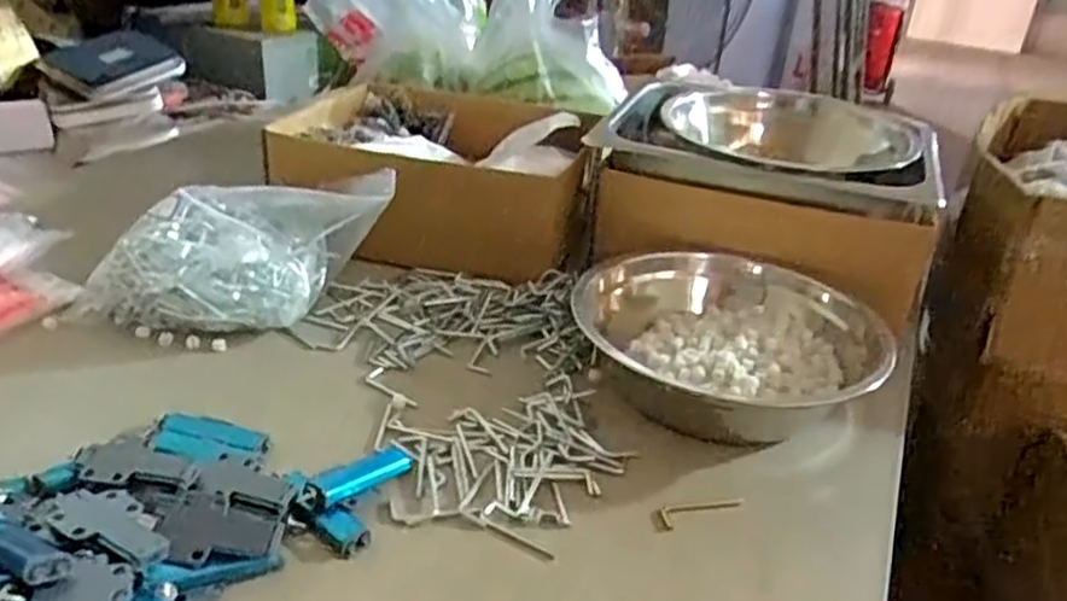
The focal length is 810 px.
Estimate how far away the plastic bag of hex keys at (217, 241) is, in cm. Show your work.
Edge pixels: (76, 303), (395, 172)
Real size ~ 30.5 cm
Size in pixels = sqrt((395 - 76)**2 + (303 - 172)**2) = 345 px
Depth = focal length * real size / size in pixels = 810 * 30.5 / 345 = 71.6 cm
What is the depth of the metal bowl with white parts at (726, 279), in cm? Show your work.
Edge pixels: (569, 295), (893, 371)
Real size ~ 27.8 cm
Size in pixels = sqrt((893 - 569)**2 + (371 - 295)**2) = 333 px
Depth = focal length * real size / size in pixels = 810 * 27.8 / 333 = 67.6 cm
